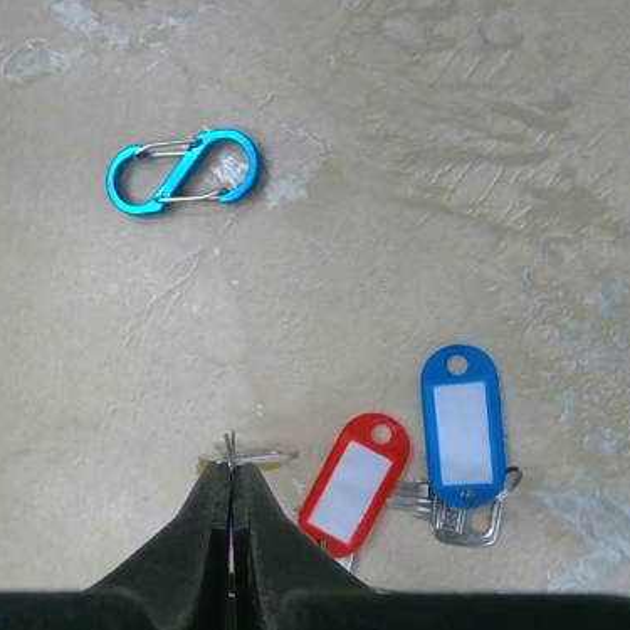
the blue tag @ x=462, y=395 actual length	4.8 centimeters
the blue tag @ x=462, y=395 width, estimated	2.2 centimeters
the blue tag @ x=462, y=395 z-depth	19.4 centimeters
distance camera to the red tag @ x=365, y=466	20.4 centimeters
